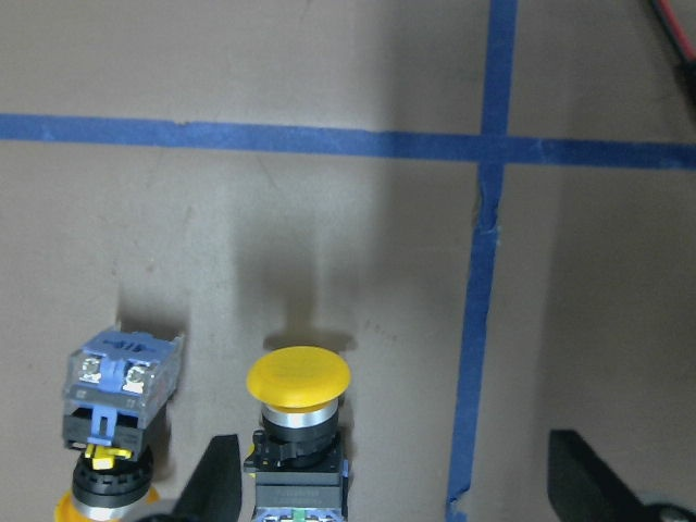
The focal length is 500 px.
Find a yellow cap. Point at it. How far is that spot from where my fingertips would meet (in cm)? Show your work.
Where the fingertips would meet: at (390, 443), depth ≈ 16.0 cm
Yellow cap: at (296, 375), depth ≈ 18.8 cm
Forward = object depth − fingertip depth = 18.8 − 16.0 = 2.8 cm
Right of the fingertips ≈ -3.3 cm
Down from the fingertips ≈ -1.5 cm
Distance = √(forward² + right² + down²) = √(2.8² + (-3.3)² + (-1.5)²) = 4.6 cm
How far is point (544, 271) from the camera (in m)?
0.20
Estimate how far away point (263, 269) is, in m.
0.20
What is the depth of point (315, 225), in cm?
19.9
